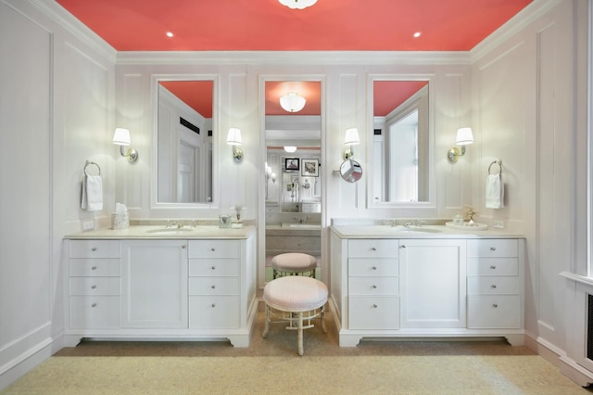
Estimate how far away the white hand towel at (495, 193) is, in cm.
229.1
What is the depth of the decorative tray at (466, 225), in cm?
235.5
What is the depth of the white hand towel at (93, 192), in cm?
227.9
